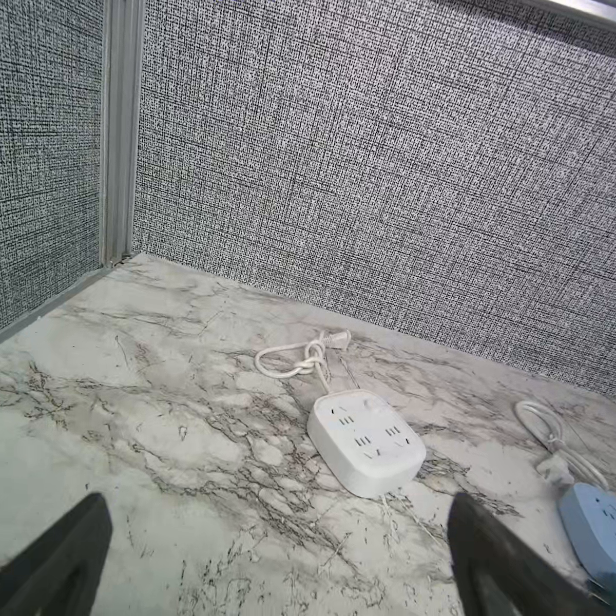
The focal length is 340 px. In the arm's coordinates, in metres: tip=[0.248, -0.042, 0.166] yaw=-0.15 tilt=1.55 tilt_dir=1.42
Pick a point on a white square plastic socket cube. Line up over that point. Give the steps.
White square plastic socket cube: at (368, 443)
Spot straight below the gripper: below the image
Gap right in the image ≈ 0.128 m
Gap up in the image ≈ 0.174 m
Image right, in the arm's axes = (cos(yaw), sin(yaw)) = (cos(-0.15), sin(-0.15)) = (0.989, -0.149)
Image up, in the arm's axes = (-sin(yaw), cos(yaw)) = (0.149, 0.989)
Move = gap right * image right + gap up * image up = 0.128 * (0.989, -0.149) + 0.174 * (0.149, 0.989) = (0.153, 0.153) m
Goal = tip + move = (0.248, -0.042) + (0.153, 0.153) = (0.401, 0.111) m
Length of the move = sqrt(0.153^2 + 0.153^2) = 0.216 m
Lined up to begin with (within 0.02 m)? 0.216 >= 0.02, so no
